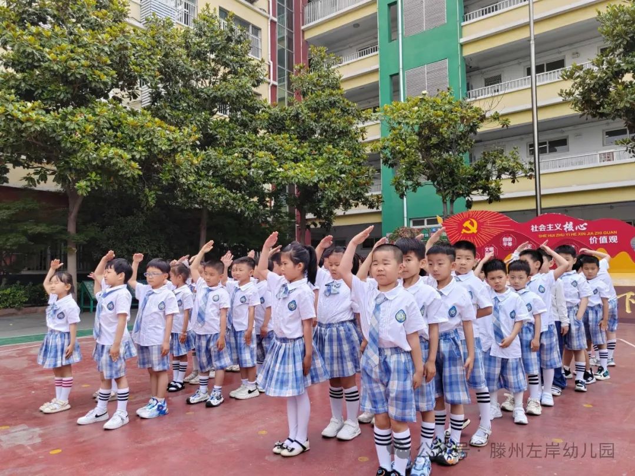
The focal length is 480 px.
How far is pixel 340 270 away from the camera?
10.8 feet

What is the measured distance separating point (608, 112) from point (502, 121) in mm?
2980

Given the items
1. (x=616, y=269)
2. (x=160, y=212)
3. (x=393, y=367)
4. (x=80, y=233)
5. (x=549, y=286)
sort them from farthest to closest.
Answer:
1. (x=160, y=212)
2. (x=80, y=233)
3. (x=616, y=269)
4. (x=549, y=286)
5. (x=393, y=367)

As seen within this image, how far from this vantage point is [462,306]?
10.7ft

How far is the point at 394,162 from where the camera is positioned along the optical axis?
12874mm

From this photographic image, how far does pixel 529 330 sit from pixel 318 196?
32.1 feet

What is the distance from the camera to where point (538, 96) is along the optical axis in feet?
50.2

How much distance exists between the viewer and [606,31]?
9707mm

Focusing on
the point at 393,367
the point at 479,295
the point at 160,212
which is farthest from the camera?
the point at 160,212

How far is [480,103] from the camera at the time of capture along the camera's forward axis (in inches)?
642

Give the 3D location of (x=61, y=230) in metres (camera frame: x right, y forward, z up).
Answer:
(-5.92, 11.16, 0.16)

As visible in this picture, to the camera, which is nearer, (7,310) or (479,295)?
(479,295)

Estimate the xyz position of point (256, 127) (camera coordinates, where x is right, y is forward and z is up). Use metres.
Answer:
(-1.72, 13.56, 3.11)

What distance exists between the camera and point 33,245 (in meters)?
11.2

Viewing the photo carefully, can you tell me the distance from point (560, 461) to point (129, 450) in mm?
3024

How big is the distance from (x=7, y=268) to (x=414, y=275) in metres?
11.9

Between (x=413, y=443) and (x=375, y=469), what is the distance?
22.6 inches

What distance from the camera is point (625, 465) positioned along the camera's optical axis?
314 centimetres

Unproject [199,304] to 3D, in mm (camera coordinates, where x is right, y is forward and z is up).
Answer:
(-1168, 4786, -660)

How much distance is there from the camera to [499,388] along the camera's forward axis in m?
3.93

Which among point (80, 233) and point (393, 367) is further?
point (80, 233)

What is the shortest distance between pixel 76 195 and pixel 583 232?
1110cm
